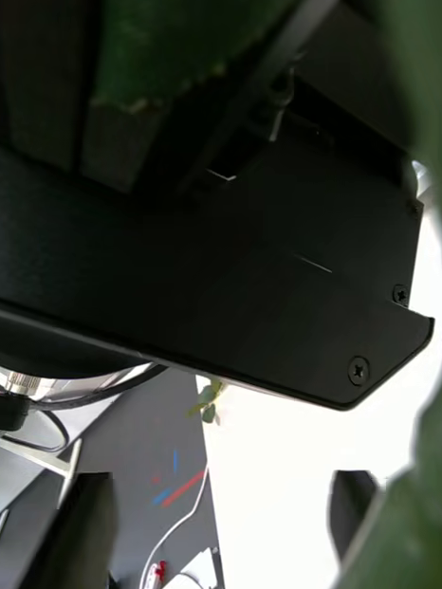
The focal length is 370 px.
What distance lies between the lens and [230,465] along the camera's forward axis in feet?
1.552

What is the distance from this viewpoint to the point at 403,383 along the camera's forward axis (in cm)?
36.6

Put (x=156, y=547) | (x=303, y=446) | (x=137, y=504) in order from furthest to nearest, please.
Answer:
(x=137, y=504)
(x=156, y=547)
(x=303, y=446)

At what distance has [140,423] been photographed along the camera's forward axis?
2409 millimetres

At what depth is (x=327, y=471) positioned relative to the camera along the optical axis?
36.8 centimetres

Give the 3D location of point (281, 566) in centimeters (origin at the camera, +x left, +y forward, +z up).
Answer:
(-5.6, 34.3, -25.4)

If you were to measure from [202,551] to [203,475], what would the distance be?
312 mm

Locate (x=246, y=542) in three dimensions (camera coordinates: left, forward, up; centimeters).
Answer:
(-2.6, 38.7, -26.1)

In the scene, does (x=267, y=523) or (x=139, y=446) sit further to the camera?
(x=139, y=446)

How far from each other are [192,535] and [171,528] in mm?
153

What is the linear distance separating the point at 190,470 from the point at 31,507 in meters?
1.765

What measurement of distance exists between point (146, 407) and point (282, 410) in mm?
2198

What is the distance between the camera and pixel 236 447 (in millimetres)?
487

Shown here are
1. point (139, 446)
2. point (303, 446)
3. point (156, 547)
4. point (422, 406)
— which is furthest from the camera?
point (139, 446)

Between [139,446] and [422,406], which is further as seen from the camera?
[139,446]

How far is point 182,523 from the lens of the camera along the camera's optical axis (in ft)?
5.130

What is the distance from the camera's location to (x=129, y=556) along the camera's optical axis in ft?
5.490

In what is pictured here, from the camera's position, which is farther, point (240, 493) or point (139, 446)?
point (139, 446)

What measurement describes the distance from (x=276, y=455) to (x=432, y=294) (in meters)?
0.250

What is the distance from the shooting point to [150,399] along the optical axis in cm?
253.2

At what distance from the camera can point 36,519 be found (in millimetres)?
2552

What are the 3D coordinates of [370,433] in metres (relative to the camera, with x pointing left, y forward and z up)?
(-0.144, 0.360, -0.135)

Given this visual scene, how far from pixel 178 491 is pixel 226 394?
138.4cm
